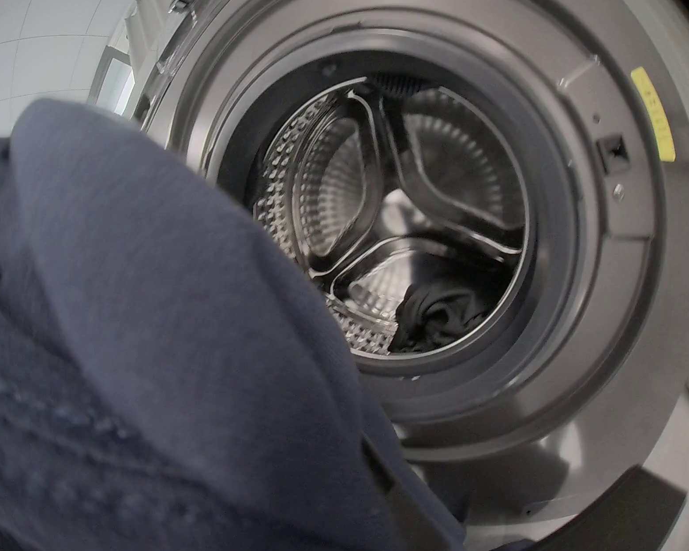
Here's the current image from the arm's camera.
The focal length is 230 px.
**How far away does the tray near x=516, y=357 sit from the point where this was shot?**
No tray visible

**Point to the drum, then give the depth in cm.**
x=384, y=206, 41.8 cm

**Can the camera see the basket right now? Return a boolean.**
False

